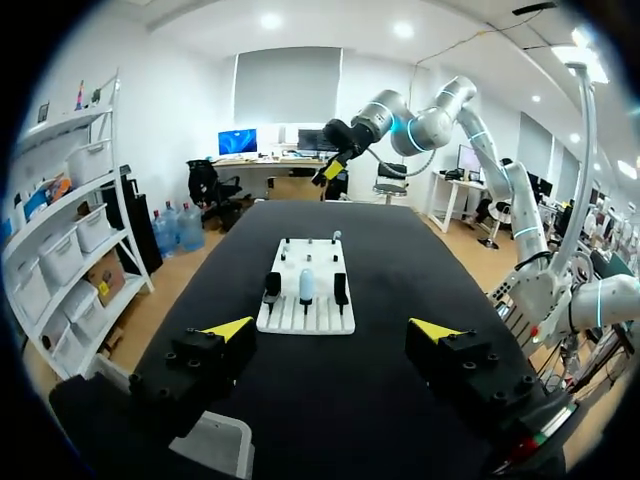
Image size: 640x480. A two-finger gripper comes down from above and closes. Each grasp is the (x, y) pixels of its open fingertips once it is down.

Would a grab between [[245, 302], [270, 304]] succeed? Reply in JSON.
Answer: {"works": false, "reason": "finger_hits_object"}

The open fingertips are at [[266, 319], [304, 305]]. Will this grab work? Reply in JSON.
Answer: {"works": false, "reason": "slips"}

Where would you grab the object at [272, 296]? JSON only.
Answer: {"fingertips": [[260, 297], [287, 297]]}

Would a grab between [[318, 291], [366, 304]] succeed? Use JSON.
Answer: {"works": false, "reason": "blocked"}

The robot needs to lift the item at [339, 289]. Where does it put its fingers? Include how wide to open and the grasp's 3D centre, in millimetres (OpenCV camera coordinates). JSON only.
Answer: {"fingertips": [[328, 297], [351, 297]], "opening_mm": 41, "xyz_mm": [17, 95, 365]}

